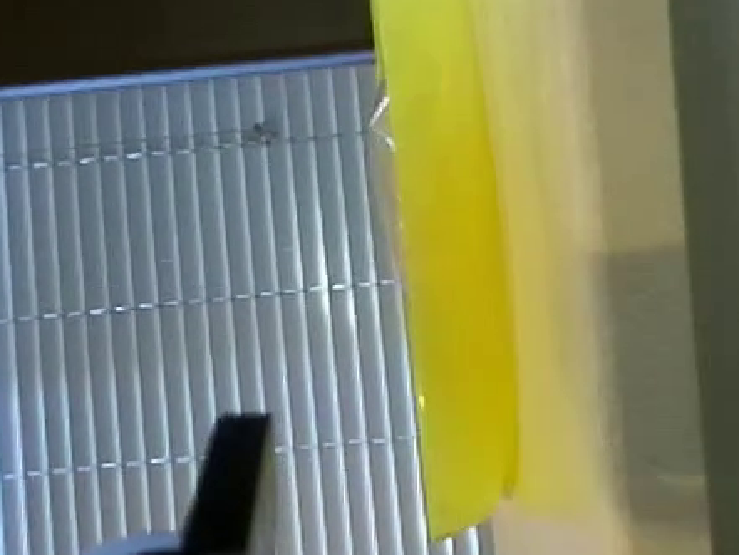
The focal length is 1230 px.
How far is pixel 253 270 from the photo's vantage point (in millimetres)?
2204

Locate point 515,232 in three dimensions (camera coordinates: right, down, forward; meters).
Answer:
(0.031, -0.009, 0.259)

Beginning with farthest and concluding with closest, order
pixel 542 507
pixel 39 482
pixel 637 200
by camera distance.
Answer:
pixel 39 482 → pixel 542 507 → pixel 637 200

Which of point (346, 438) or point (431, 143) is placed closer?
point (431, 143)

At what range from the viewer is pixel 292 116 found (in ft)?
7.344

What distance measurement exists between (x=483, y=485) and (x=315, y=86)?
1.997m

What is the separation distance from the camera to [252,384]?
7.132 ft

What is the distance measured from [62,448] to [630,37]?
6.855 ft

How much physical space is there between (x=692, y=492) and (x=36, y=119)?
7.171 ft

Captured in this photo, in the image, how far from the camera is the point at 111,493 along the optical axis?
2.146 metres

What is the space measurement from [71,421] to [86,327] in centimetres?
16.8

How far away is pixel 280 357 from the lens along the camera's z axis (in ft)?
7.158

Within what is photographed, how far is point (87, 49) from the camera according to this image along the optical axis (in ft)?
7.359

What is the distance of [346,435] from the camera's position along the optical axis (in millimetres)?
2161

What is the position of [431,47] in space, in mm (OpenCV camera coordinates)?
(15, -54, 292)

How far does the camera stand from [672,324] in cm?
17.6

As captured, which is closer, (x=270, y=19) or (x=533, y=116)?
(x=533, y=116)

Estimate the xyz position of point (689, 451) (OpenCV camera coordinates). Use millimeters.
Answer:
(46, 25, 176)

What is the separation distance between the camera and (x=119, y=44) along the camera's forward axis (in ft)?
7.364

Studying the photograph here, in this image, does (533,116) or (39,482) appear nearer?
(533,116)

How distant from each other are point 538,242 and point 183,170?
2047 mm

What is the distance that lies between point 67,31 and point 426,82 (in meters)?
2.079

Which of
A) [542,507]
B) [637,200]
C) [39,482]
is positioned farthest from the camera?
[39,482]
